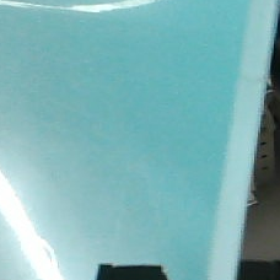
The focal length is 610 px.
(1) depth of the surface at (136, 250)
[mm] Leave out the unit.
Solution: 195
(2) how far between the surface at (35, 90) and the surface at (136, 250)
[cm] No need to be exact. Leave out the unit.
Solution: 7
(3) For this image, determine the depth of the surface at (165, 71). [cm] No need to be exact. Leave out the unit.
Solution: 21
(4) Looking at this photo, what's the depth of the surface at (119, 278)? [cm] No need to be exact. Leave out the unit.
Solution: 10
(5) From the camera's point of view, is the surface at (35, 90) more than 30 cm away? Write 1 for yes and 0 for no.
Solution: 0
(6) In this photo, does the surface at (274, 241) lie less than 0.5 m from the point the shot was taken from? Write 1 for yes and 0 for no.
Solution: 0
